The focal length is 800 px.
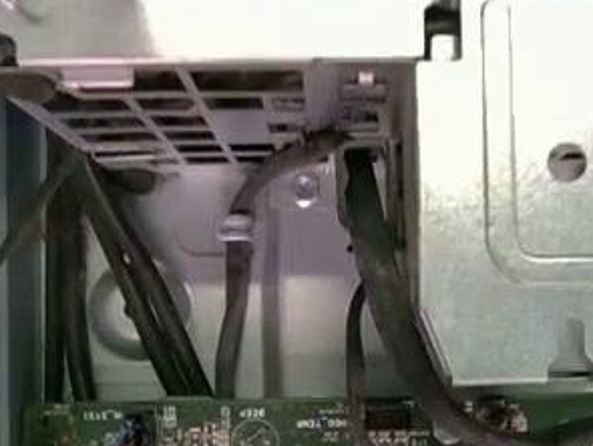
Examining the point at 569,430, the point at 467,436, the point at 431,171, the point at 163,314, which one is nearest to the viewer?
the point at 431,171

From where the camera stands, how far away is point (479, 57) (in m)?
0.132

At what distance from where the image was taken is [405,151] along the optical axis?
0.140 m

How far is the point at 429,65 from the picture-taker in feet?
0.434

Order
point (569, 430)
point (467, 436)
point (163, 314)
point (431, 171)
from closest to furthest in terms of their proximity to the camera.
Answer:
point (431, 171) → point (467, 436) → point (569, 430) → point (163, 314)

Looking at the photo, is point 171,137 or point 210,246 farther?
point 210,246

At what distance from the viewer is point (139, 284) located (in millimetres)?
220

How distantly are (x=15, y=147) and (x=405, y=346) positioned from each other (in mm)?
126

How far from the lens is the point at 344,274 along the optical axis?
0.224 meters

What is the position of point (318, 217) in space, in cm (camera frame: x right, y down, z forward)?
(0.6, -0.1, 22.6)

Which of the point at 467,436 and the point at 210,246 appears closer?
the point at 467,436

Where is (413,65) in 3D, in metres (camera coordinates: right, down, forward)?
(0.020, -0.026, 0.135)

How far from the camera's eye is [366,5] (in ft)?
0.444

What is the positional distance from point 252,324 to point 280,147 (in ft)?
0.175

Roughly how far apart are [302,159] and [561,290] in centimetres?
8.6

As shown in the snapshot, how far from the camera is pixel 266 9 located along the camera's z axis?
0.446 ft

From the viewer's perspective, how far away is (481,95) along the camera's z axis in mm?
131

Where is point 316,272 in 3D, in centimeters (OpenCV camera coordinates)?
(0.6, 1.4, 22.4)

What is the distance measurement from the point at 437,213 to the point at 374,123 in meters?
0.033

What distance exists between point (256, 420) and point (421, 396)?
76 millimetres

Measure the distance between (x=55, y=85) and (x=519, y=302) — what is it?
0.291ft

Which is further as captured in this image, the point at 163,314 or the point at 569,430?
the point at 163,314

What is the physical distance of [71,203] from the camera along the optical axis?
8.94 inches
